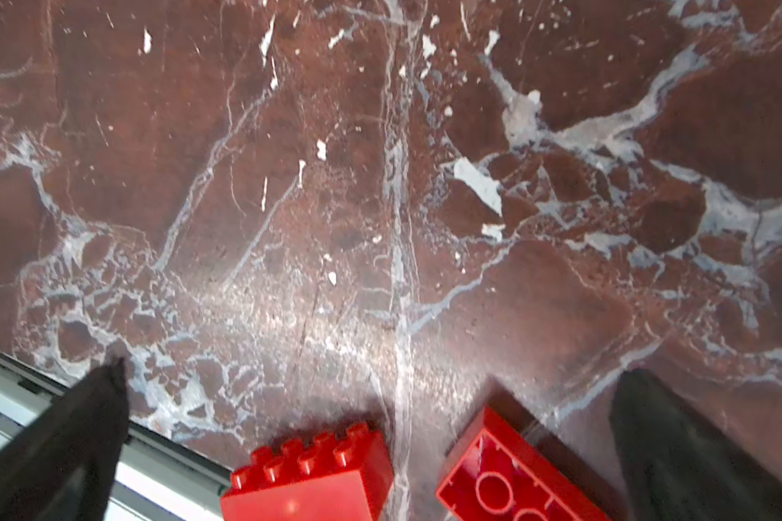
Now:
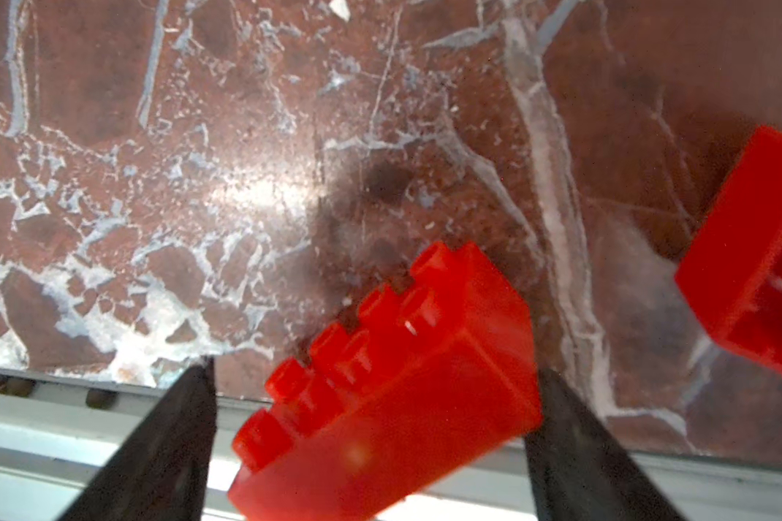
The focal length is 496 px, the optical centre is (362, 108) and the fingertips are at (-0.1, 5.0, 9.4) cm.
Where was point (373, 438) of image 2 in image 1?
[300, 502]
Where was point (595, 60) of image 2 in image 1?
[432, 347]
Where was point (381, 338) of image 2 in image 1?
[322, 457]
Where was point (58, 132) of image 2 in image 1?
[178, 278]
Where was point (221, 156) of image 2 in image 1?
[254, 324]
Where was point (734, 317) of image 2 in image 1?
[443, 486]
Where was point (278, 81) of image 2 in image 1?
[295, 299]
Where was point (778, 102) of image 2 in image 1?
[500, 396]
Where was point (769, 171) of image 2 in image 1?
[479, 427]
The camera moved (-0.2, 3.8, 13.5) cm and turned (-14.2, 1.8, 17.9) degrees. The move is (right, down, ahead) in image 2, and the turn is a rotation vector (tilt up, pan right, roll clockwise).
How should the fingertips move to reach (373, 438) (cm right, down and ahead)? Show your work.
In image 1: (300, 502)
Lens distortion: small, but non-square pixels can throw off triangulation
Estimated depth ≈ 8.7 cm
Right of the camera ≈ 0.2 cm
Down from the camera ≈ 5.4 cm
Offset = (right, down, depth) − fingertips = (0.2, 5.4, 8.7) − (-0.1, 5.0, 9.4) = (0.3, 0.4, -0.7) cm
Would the fingertips close on that exact spot? yes
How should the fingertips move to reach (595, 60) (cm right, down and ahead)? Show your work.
In image 1: (432, 347)
Lens distortion: small
With the camera's turn undone = (432, 347) rotated by (14.2, -1.8, -17.9) degrees = (458, 183)
Parallax in x = 458 − 595 = -137 px
Pixels from centre = 458 − 362 = 96 px
Depth = (focal length × move right − pixels from centre × move ahead) ÷ parallax = (496 × (-0.2) − 96 × 13.5) ÷ (-137) = (-99.2 − 1296) ÷ (-137) = -1395.2 ÷ (-137) = 10.2 cm
Right of the camera = (x − centre x) × depth ÷ focal length = (595 − 362) × 10.2 ÷ 496 = 4.8 cm
Down from the camera = (y − centre y) × depth ÷ focal length = (60 − 108) × 10.2 ÷ 496 = -1.0 cm
Offset = (right, down, depth) − fingertips = (4.8, -1.0, 10.2) − (-0.1, 5.0, 9.4) = (4.9, -6.0, 0.8) cm
Would the fingertips close on that exact spot? no
